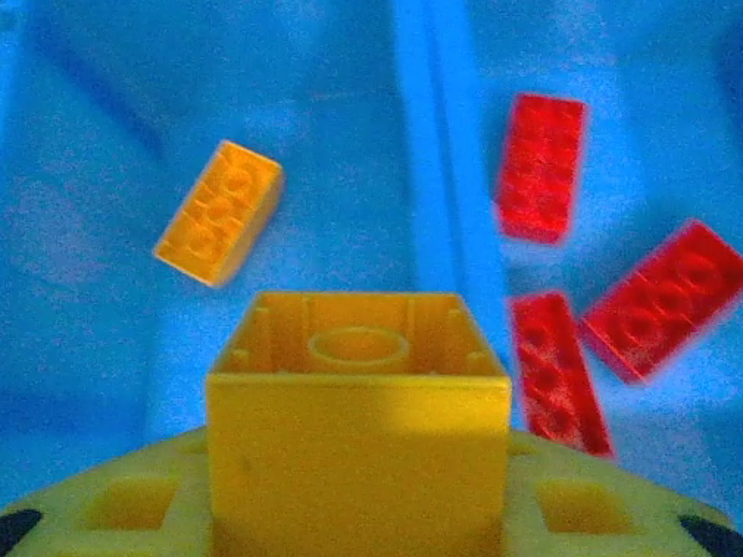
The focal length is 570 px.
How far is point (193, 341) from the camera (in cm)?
26.7
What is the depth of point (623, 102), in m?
0.272
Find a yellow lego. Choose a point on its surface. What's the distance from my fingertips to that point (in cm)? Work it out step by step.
Where the fingertips would meet: pixel (354, 453), depth ≈ 9.3 cm
Yellow lego: pixel (358, 406), depth ≈ 5.6 cm
Ahead = object depth - fingertip depth = 5.6 - 9.3 = -3.7 cm
Right of the fingertips ≈ 0.0 cm
Down from the fingertips ≈ -1.8 cm
Distance = √(ahead² + right² + down²) = √((-3.7)² + 0.0² + (-1.8)²) = 4.1 cm
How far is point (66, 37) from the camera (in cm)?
22.5
